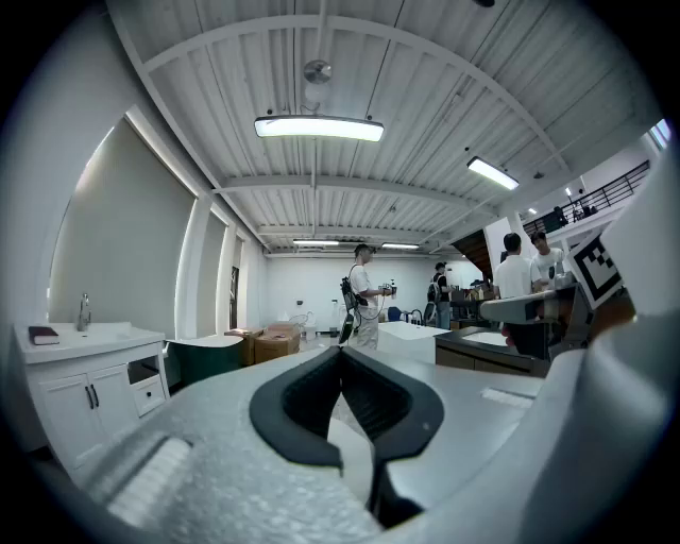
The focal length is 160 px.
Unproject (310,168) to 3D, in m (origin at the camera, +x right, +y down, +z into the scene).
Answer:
(-0.382, -1.379, 1.941)

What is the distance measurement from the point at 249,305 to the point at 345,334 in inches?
97.87

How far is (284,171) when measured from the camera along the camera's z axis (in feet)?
6.358

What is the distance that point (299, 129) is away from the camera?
3.437 feet

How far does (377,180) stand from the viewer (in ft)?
7.179

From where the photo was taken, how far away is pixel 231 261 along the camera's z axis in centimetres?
253.4

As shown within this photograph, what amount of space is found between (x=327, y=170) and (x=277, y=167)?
2.206 feet

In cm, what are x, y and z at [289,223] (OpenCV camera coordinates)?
(-108.3, -102.5, 335.5)

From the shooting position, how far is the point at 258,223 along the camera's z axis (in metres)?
3.213

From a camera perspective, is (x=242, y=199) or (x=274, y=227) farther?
(x=274, y=227)

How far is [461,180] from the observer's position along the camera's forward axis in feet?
6.701

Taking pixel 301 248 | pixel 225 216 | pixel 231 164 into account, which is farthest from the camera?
pixel 301 248

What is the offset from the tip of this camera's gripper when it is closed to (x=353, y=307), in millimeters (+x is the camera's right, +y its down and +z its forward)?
(152, 368, 1681)

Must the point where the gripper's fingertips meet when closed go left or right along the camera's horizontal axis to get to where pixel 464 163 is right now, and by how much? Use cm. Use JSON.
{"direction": "right", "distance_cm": 178.6}

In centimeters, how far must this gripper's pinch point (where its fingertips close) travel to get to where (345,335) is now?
176.4

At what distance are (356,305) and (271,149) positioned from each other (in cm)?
209.4

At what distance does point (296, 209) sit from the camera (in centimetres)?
286.4

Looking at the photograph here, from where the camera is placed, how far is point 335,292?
453.9 centimetres

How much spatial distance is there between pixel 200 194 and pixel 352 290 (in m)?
2.414

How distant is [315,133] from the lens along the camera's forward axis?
1.102 m

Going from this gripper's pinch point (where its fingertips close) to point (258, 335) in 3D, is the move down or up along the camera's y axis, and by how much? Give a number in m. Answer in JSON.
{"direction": "down", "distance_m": 0.974}

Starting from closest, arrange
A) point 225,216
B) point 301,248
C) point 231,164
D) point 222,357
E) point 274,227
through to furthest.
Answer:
1. point 222,357
2. point 231,164
3. point 225,216
4. point 274,227
5. point 301,248

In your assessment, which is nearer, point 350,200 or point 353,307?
point 353,307

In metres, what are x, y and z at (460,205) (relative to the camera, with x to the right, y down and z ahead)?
(2.225, -1.193, 2.424)

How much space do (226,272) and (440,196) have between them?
3887mm

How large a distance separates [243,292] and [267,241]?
1.525 metres
